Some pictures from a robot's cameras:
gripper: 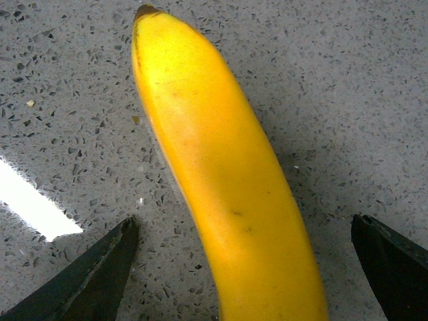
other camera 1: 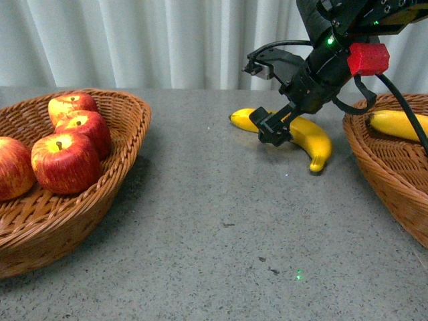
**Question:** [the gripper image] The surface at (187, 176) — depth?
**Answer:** That's 8.1 centimetres.

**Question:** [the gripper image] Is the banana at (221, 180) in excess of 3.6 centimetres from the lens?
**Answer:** yes

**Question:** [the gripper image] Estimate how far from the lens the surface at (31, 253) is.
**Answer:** Maybe 9.7 centimetres.

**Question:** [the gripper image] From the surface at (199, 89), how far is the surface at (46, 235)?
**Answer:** About 7.9 centimetres.

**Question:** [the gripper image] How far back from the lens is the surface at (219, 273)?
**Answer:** Estimated at 8.0 centimetres.

